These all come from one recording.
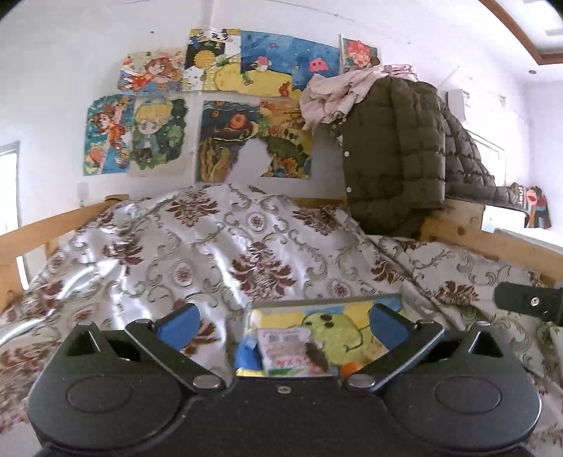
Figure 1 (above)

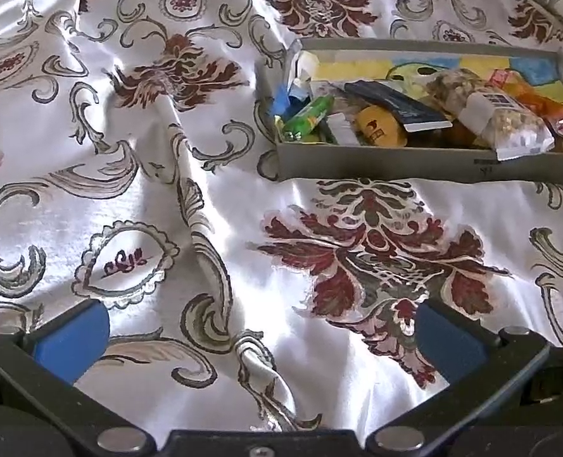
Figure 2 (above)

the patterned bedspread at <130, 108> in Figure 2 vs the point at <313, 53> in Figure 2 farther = The point at <313, 53> in Figure 2.
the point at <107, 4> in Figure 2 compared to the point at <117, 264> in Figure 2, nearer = The point at <117, 264> in Figure 2.
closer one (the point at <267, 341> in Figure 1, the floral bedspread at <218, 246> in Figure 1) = The point at <267, 341> in Figure 1.
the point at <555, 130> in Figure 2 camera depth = 33.2 cm.
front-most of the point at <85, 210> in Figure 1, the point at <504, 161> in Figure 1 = The point at <85, 210> in Figure 1.
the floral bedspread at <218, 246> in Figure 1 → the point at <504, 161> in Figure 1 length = 245.6 cm.
